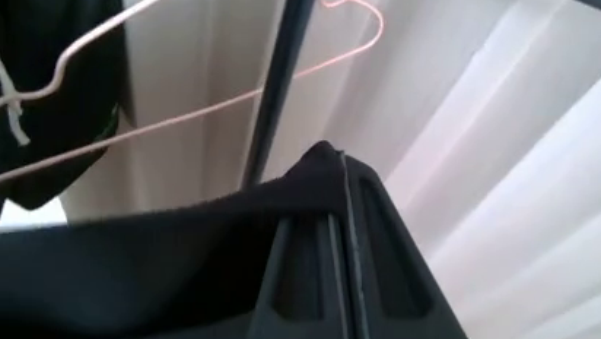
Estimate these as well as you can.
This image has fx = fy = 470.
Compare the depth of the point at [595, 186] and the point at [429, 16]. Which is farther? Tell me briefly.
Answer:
The farther one is the point at [595, 186].
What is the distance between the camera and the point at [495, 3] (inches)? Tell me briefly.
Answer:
Its depth is about 21.1 inches.
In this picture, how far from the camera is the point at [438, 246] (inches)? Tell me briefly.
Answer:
Its depth is about 36.3 inches.
